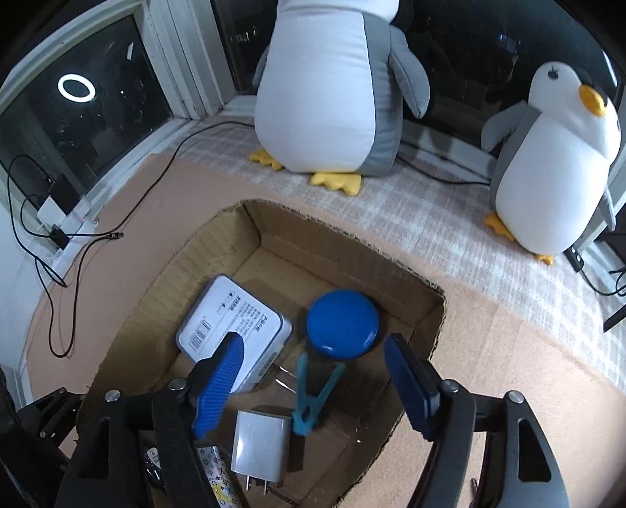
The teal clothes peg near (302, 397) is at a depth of 0.138 meters.
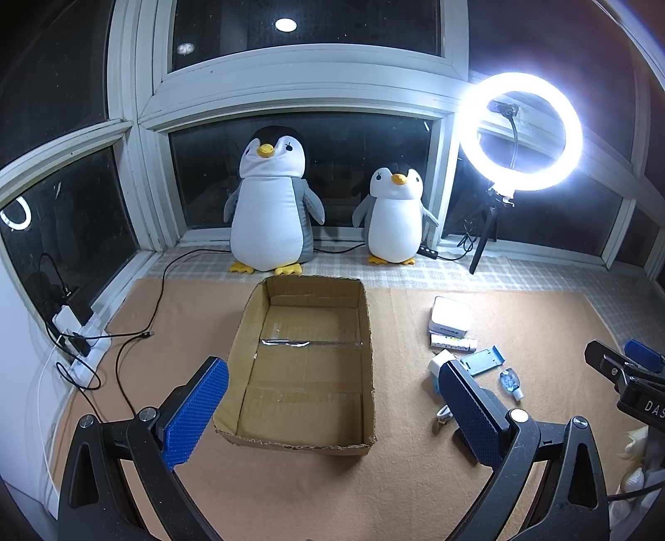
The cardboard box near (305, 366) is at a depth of 0.345 meters.
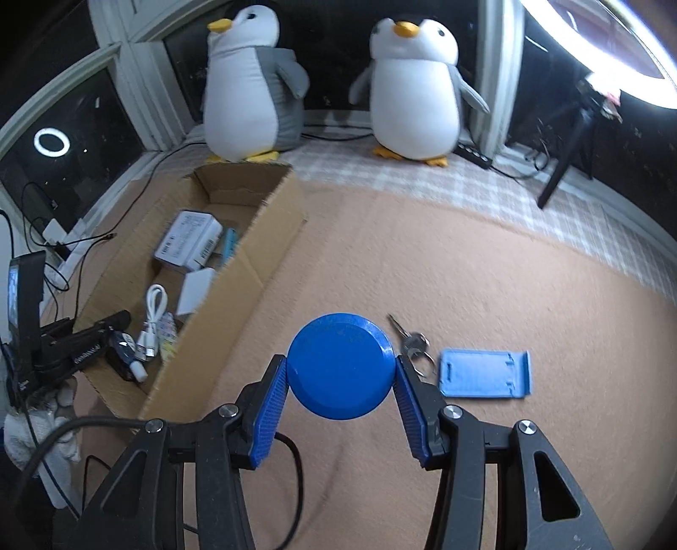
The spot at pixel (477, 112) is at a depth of 0.281 meters.
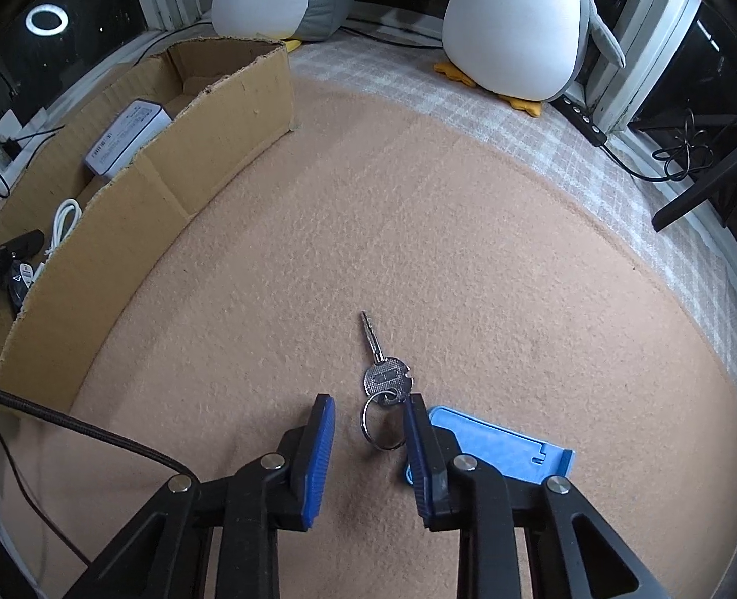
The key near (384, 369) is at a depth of 0.131 meters.
